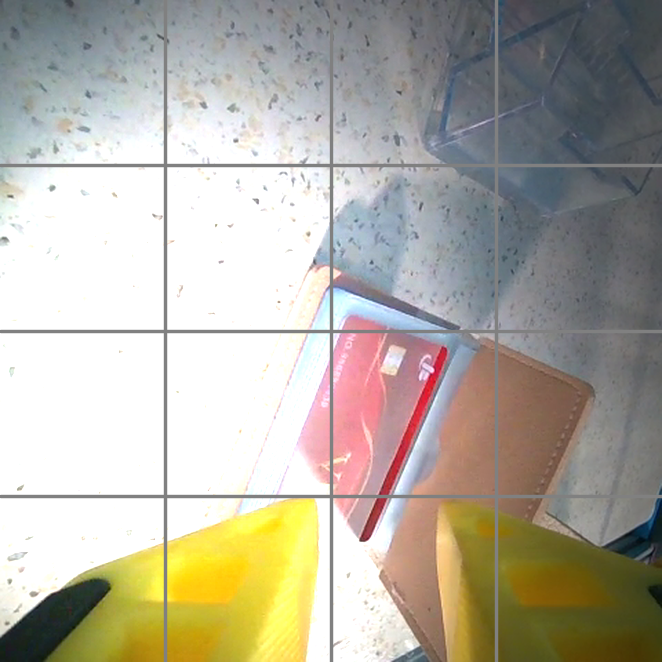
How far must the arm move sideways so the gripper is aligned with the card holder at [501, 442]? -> right 1.6 inches
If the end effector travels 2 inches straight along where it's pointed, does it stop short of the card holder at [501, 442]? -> yep
